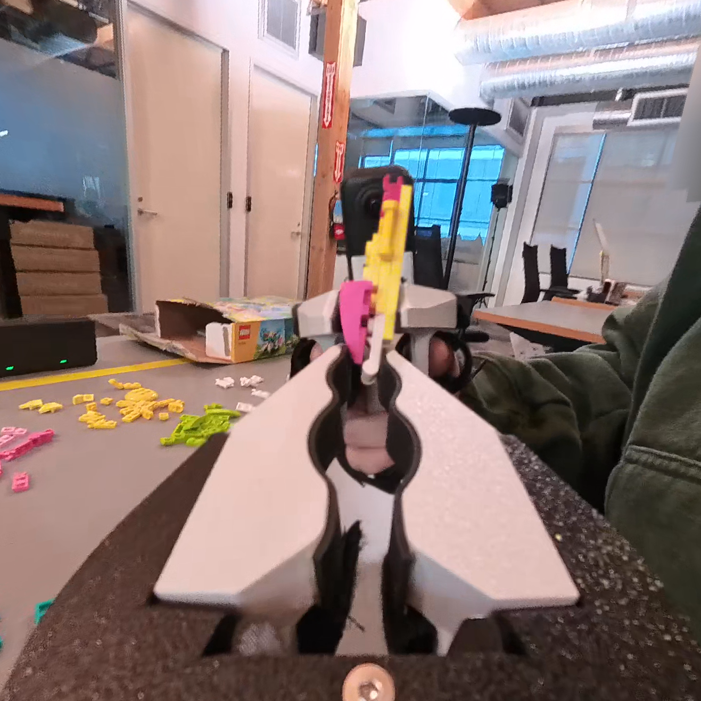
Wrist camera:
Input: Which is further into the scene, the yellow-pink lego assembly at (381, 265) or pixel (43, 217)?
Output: Pixel (43, 217)
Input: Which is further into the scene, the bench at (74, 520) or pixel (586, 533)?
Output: The bench at (74, 520)
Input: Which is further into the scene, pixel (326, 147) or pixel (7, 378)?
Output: Pixel (326, 147)
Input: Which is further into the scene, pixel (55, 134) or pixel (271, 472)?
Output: Pixel (55, 134)
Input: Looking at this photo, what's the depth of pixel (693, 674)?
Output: Approx. 0.049 m
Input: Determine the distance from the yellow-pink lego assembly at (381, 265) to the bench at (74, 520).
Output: Approx. 0.252 m
